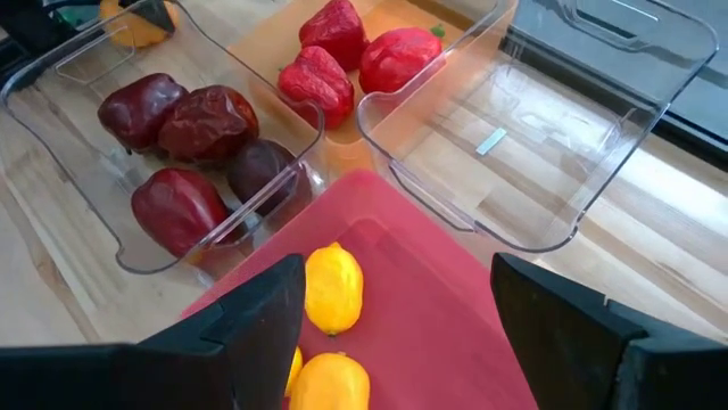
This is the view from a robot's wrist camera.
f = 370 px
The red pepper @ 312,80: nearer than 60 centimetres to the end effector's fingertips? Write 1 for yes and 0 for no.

1

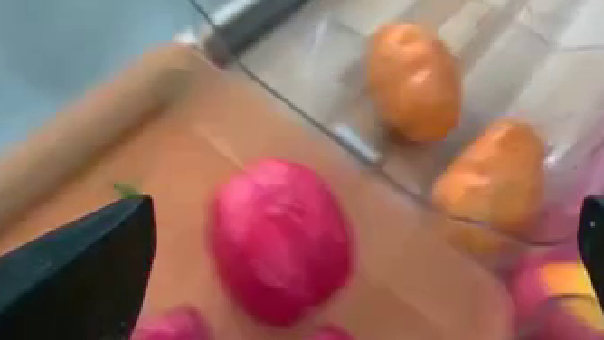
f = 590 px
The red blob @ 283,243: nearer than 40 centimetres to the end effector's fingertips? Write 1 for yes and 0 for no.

1

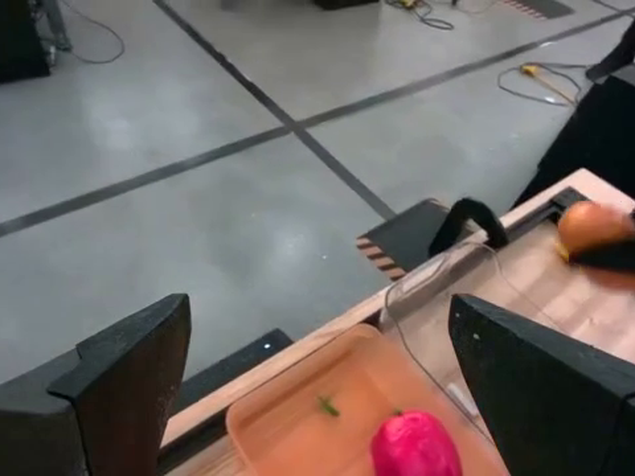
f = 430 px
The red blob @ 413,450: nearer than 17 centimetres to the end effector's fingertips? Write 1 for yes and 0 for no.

0

